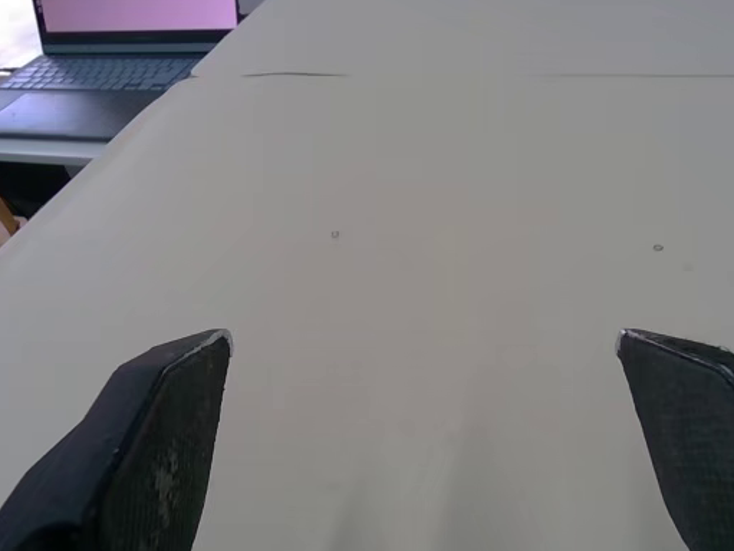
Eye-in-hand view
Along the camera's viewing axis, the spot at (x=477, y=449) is 156 mm out.
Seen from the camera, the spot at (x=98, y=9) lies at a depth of 838 mm.
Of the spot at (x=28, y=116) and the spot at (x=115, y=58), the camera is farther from the spot at (x=115, y=58).
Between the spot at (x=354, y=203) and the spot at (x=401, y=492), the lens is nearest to the spot at (x=401, y=492).
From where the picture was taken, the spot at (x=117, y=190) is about 293 mm away.
